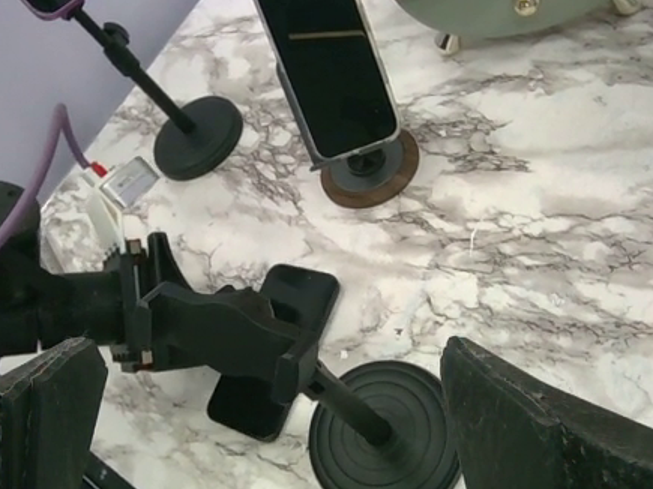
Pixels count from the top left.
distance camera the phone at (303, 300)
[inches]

19.3 in

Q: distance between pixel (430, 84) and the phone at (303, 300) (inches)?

9.8 in

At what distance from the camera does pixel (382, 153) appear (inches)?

21.1 in

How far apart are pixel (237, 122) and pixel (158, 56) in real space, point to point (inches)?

9.6 in

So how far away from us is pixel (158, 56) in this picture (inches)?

32.1 in

